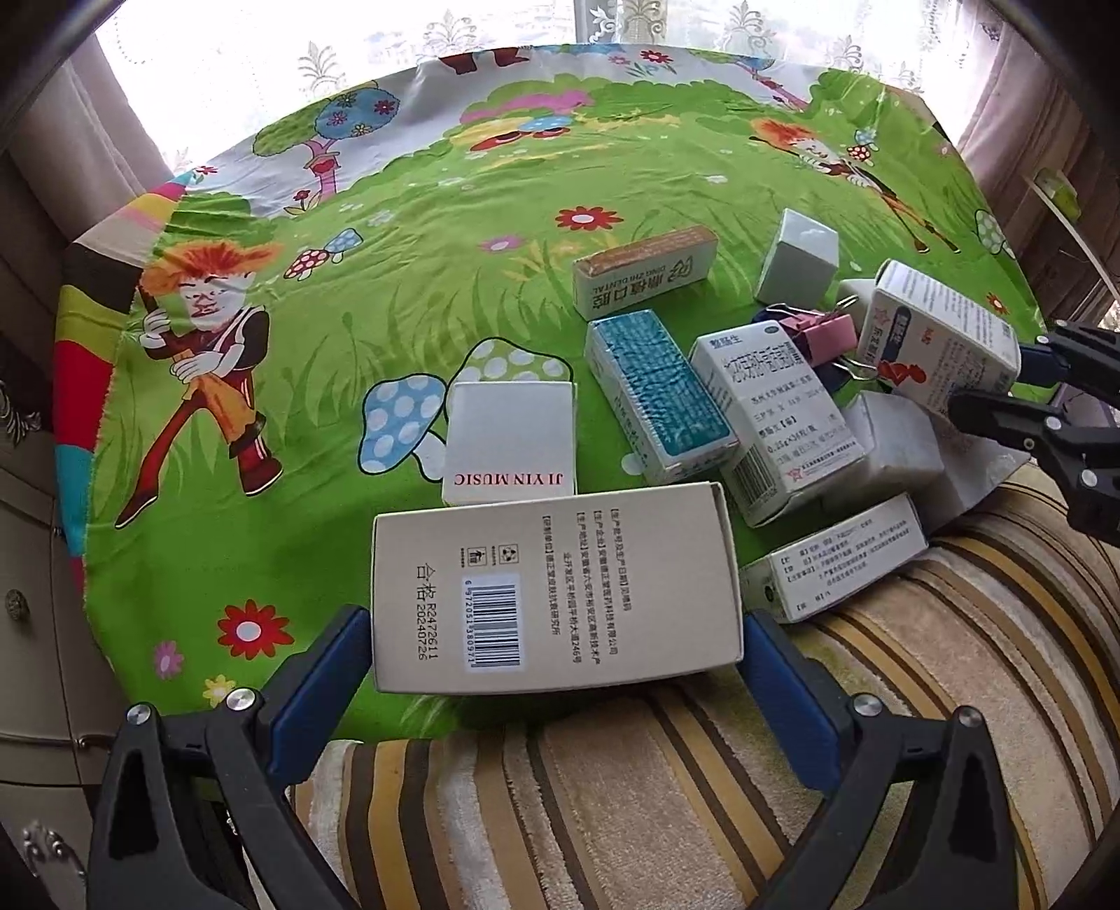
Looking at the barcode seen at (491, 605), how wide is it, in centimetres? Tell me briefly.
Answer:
My estimate is 1.4 centimeters.
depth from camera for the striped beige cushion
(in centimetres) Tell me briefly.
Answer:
I'd say 8.7 centimeters.
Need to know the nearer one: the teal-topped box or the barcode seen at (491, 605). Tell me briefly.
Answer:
The barcode is closer to the camera.
